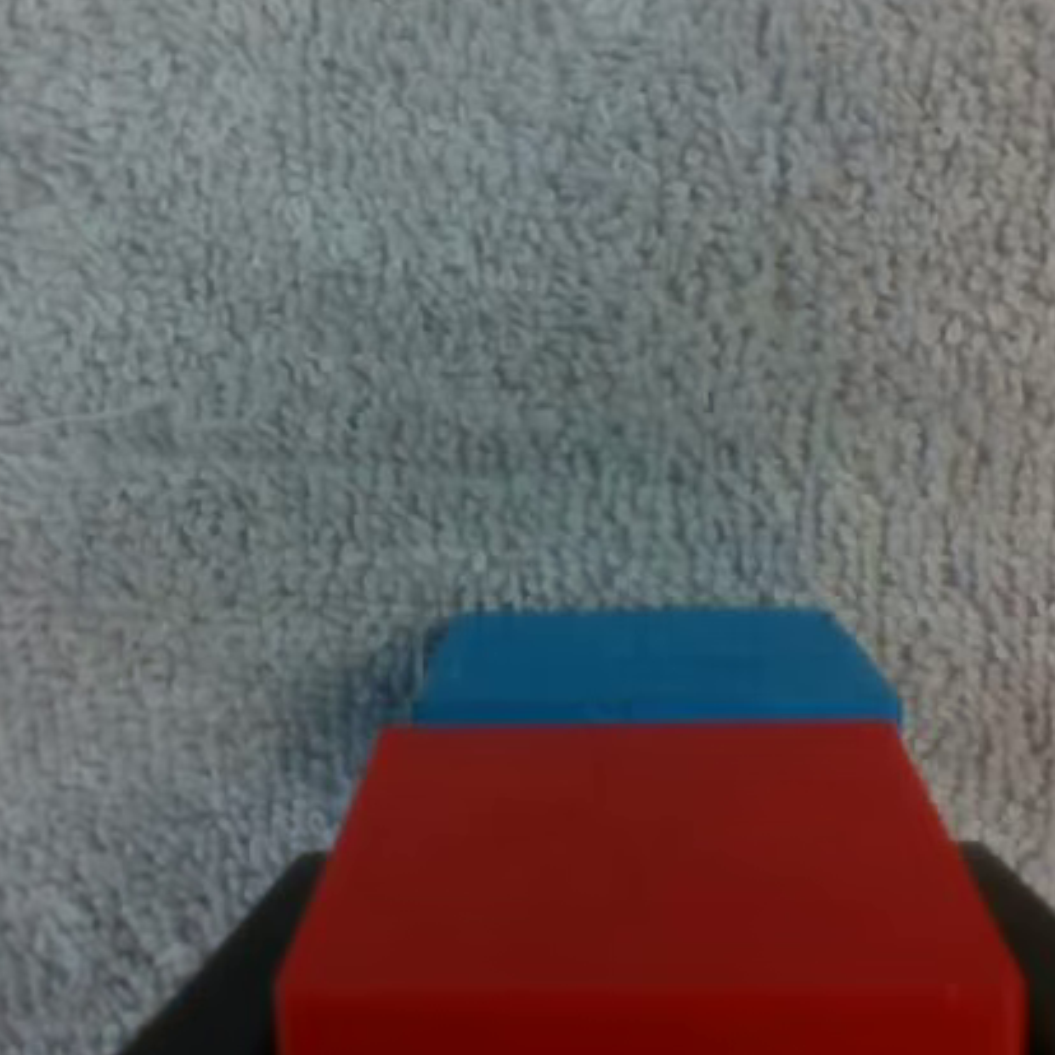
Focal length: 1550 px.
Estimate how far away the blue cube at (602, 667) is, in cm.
13.2
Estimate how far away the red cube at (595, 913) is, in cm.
9.1
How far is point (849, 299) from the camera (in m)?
0.16
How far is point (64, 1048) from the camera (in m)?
0.17
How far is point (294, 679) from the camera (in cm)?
16.4
